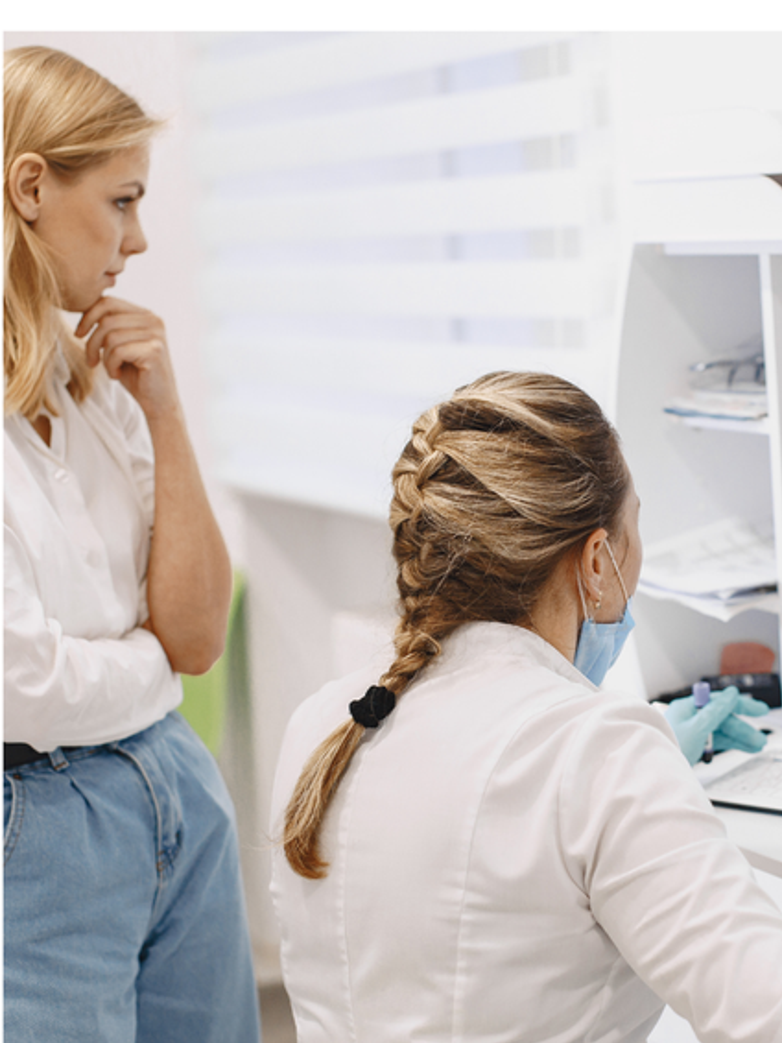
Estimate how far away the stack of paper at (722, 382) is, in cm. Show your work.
Edge pixels: (663, 409), (767, 408)
True size ≈ 14.4 cm
Size in pixels = √((767 − 663)² + (409 − 408)²) = 104 px
Focal length ≈ 1180 px
Depth = focal length × true size ÷ size in pixels = 1180 × 14.4 ÷ 104 = 163.4 cm
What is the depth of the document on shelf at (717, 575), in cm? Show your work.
Edge pixels: (641, 569), (777, 569)
True size ≈ 18.9 cm
Size in pixels = 777 − 641 = 136 px
Depth = focal length × true size ÷ size in pixels = 1180 × 18.9 ÷ 136 = 164.0 cm
